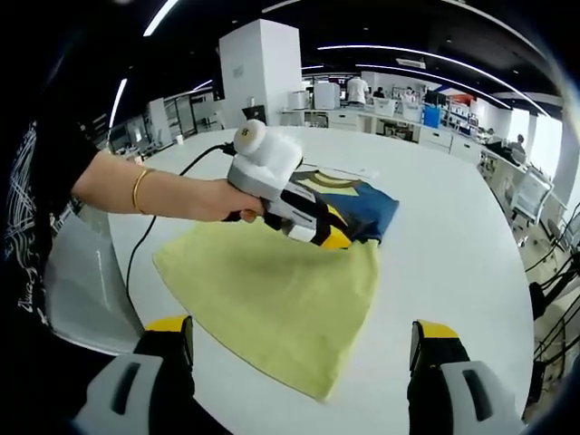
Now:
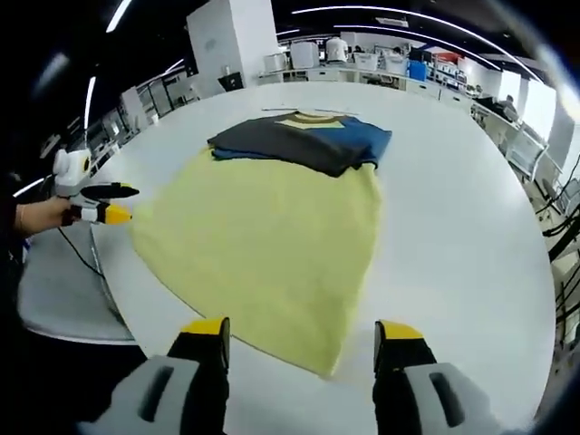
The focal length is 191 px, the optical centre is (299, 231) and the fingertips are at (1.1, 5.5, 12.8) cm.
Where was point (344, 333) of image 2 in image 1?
[336, 373]
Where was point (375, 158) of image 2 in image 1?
[380, 234]
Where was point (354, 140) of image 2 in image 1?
[364, 212]
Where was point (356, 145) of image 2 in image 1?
[365, 217]
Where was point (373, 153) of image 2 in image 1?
[379, 229]
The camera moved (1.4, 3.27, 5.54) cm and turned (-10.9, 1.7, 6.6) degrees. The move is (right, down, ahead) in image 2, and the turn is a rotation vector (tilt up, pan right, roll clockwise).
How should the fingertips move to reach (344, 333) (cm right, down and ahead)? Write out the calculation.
Same point in image 1: (336, 373)
Lens distortion: too large to triangulate
Depth ≈ 11.9 cm
Right of the camera ≈ 3.2 cm
Down from the camera ≈ 7.2 cm
From the fingertips = (right, down, depth) − fingertips = (3.2, 7.2, 11.9) − (1.1, 5.5, 12.8) = (2.1, 1.7, -0.9) cm
Would closing now pinch that exact spot? maybe
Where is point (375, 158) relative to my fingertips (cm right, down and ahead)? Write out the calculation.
Same point in image 1: (380, 234)
Lens distortion: too large to triangulate
Depth ≈ 23.1 cm
Right of the camera ≈ 10.3 cm
Down from the camera ≈ -10.0 cm
From the fingertips = (right, down, depth) − fingertips = (10.3, -10.0, 23.1) − (1.1, 5.5, 12.8) = (9.2, -15.5, 10.3) cm
Would closing now pinch that exact spot? no
